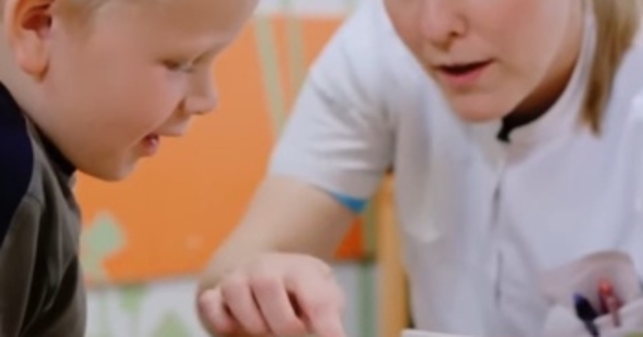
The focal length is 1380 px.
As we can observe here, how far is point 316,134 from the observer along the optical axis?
1456 millimetres

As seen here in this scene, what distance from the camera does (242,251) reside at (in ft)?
4.33

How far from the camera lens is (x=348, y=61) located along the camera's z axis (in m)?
1.47

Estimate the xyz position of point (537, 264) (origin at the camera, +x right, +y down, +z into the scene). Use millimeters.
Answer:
(207, 93, 1344)

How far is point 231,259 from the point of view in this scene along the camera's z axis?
1290 mm

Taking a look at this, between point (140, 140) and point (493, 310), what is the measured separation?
69 centimetres

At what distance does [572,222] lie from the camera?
4.36ft

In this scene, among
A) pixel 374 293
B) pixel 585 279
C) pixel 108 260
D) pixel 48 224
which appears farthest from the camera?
pixel 374 293

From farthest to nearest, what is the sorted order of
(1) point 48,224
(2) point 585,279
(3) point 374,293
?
(3) point 374,293
(2) point 585,279
(1) point 48,224

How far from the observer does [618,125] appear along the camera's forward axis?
1313 millimetres

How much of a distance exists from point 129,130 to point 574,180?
671 millimetres

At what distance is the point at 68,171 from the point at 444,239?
0.70 metres

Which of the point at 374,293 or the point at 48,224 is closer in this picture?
the point at 48,224

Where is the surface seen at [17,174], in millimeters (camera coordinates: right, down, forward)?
(-144, 3, 644)

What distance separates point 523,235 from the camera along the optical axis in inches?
53.3

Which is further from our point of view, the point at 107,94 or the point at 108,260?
the point at 108,260

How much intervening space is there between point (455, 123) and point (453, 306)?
0.19 meters

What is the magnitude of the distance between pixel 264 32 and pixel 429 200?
74 cm

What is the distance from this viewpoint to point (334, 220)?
1458 millimetres

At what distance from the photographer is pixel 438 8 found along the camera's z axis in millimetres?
1192

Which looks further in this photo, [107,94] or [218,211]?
[218,211]

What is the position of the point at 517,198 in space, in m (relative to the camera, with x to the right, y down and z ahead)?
(0.19, 0.03, 1.35)

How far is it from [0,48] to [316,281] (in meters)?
0.33
